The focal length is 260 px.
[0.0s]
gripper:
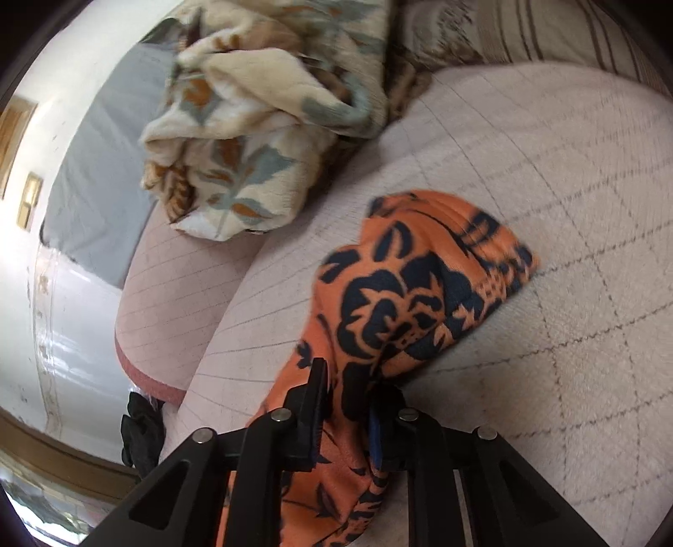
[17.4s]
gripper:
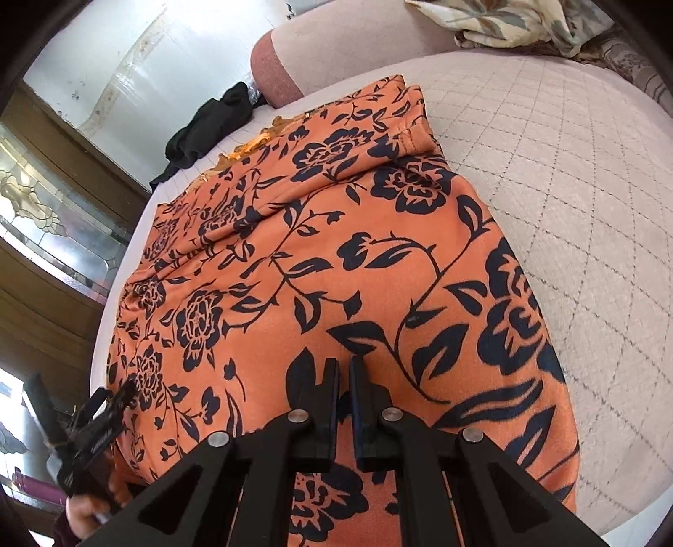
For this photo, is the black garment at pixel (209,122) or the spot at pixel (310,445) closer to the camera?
spot at pixel (310,445)
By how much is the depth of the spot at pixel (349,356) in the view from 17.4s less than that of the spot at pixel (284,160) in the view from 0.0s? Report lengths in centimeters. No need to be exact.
7
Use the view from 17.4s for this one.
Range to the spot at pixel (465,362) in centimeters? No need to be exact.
10
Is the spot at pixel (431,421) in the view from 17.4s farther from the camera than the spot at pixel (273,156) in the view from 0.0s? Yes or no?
no
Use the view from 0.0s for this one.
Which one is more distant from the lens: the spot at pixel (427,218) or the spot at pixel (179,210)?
spot at pixel (179,210)
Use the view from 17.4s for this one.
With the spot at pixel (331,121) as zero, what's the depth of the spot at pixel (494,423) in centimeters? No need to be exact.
-14
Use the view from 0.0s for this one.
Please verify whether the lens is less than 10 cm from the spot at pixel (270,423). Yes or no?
yes
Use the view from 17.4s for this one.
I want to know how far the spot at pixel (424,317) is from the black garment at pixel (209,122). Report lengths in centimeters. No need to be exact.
64
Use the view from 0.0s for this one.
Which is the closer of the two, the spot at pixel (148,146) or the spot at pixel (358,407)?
spot at pixel (358,407)
